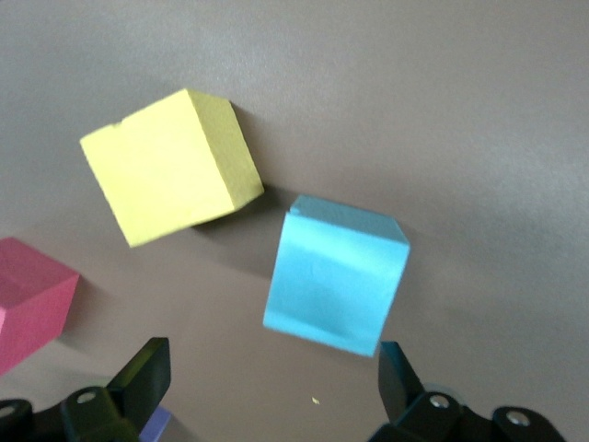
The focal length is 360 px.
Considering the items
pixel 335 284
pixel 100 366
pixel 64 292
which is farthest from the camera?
pixel 100 366

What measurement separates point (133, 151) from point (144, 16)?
0.099 metres

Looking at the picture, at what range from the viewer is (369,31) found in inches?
7.75

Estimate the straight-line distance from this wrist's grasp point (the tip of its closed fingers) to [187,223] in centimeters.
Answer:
7.8

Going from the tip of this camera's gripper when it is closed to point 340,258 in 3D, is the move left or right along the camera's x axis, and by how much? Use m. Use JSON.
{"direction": "right", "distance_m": 0.030}

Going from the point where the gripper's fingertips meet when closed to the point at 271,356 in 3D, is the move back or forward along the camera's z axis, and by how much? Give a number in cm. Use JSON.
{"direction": "forward", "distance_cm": 9.1}

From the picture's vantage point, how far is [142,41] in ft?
0.707

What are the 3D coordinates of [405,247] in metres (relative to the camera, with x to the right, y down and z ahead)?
(0.049, 0.010, 0.164)

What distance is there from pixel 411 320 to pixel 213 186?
0.508ft

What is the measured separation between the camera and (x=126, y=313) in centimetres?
26.4

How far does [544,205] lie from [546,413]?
0.142 meters

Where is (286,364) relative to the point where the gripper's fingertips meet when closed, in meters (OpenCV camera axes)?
(0.003, 0.037, 0.091)

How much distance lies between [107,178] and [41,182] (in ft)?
0.366

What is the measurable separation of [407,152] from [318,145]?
52 mm

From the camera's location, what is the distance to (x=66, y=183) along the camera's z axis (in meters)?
0.246

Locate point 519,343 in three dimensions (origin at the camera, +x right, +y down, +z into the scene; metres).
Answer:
(0.143, 0.076, 0.227)

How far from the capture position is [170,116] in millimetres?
165

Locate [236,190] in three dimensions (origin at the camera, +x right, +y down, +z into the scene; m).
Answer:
(-0.031, -0.018, 0.180)

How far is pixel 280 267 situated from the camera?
0.568 feet

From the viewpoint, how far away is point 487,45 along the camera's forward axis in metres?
0.190

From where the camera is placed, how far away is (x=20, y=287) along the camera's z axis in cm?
22.4

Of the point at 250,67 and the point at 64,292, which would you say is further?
the point at 64,292

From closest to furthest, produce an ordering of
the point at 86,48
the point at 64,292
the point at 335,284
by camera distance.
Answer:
the point at 335,284 → the point at 86,48 → the point at 64,292

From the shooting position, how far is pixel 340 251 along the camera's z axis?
0.550 feet

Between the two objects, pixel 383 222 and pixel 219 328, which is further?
pixel 219 328

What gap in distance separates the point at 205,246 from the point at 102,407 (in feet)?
0.481

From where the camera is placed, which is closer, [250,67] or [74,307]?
[250,67]
